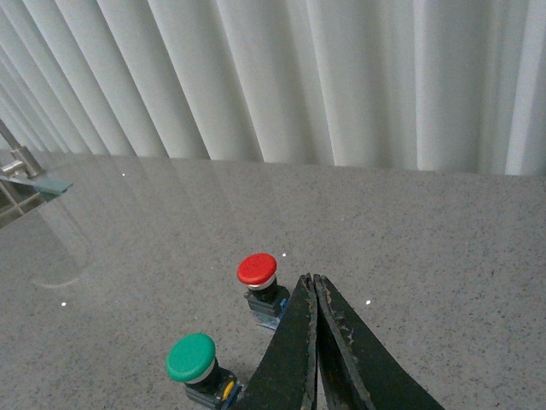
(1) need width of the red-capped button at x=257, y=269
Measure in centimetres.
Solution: 3.5 centimetres
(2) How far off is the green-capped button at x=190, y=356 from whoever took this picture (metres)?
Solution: 0.250 metres
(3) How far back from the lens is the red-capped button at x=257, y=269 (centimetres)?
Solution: 30.6 centimetres
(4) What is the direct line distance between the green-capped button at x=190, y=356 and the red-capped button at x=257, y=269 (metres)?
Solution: 0.091 metres
